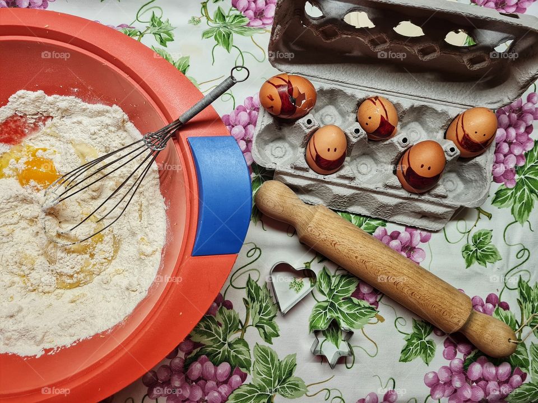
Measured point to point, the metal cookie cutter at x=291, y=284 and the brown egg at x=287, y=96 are 19.8 cm apart.
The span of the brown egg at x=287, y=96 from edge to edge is 4.3 cm.
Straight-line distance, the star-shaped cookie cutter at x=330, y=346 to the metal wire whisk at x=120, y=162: 28.7 cm.
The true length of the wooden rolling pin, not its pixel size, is 30.3 cm.
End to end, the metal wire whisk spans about 24.7 cm.
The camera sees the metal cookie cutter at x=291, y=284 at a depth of 57.5 cm.
